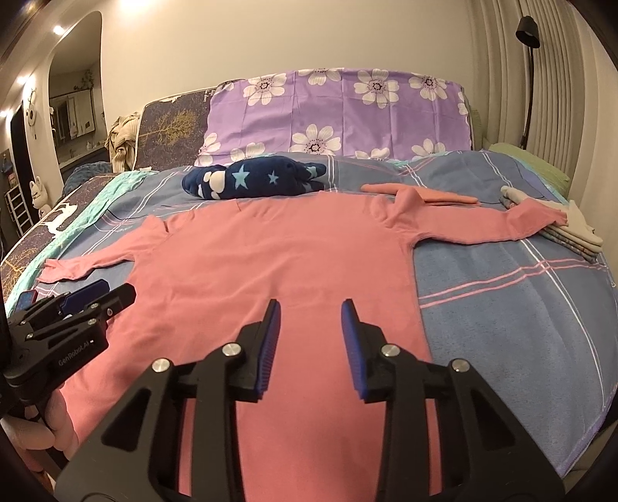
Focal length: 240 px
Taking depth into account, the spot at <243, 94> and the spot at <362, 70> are 65 centimeters apart.
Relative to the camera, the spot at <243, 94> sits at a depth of 105 centimeters.
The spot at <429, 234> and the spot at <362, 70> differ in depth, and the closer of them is the spot at <429, 234>.
